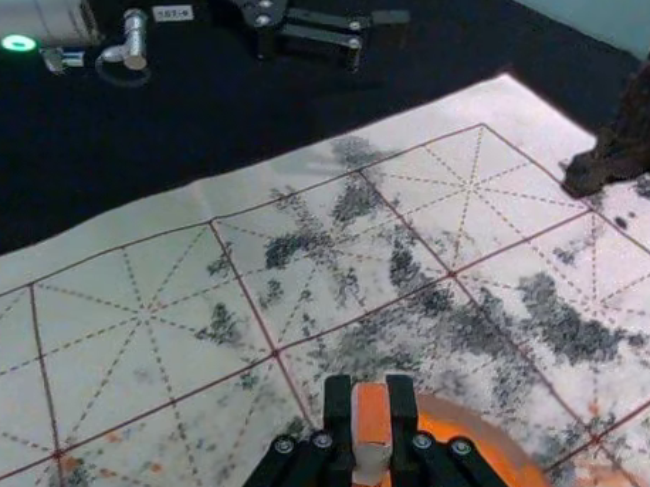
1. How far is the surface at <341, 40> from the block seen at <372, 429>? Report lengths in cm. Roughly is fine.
17 cm
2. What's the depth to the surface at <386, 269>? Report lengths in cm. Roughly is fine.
29 cm
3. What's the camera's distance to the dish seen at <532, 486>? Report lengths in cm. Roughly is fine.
20 cm
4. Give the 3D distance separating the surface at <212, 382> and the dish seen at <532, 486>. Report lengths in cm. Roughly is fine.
14 cm
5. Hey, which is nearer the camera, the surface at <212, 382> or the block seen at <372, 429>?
the block seen at <372, 429>
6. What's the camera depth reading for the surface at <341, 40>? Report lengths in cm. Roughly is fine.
24 cm
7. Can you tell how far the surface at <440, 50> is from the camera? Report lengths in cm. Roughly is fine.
45 cm
